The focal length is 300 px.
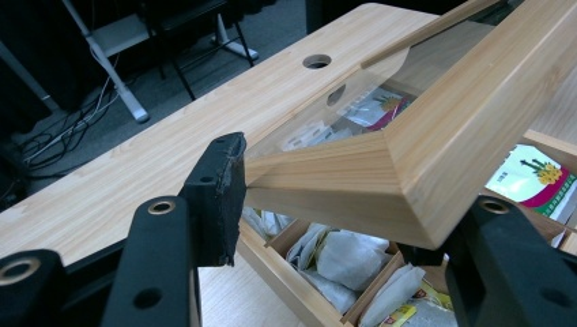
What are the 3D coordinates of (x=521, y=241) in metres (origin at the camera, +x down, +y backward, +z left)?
(0.016, -0.061, -0.049)

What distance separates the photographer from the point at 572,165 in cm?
22.1

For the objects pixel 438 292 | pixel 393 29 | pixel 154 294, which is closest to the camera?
pixel 154 294

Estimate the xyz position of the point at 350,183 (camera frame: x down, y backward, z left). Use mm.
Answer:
(5, -76, -16)

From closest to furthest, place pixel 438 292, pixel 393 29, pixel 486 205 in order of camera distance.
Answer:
pixel 486 205 → pixel 438 292 → pixel 393 29

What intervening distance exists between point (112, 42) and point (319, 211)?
1944mm

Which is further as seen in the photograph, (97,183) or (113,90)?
(113,90)

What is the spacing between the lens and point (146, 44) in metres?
1.94

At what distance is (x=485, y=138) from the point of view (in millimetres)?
68

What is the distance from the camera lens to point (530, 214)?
0.641 feet

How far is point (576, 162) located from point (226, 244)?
272 millimetres

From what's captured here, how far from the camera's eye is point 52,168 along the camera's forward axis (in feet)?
4.77

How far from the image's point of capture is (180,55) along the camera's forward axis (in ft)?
6.88

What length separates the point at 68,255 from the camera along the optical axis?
313mm

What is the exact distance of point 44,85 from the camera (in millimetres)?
1671

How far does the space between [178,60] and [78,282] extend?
2.21 m

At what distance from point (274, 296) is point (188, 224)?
0.21 metres

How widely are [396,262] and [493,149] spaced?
142mm

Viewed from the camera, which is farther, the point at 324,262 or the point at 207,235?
the point at 324,262

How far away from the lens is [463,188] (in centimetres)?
6.7

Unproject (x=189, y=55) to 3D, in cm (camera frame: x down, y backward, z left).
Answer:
(-75.6, -206.1, 68.3)

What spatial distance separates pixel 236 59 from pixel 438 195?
2.02m

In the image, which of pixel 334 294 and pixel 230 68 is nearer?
pixel 334 294
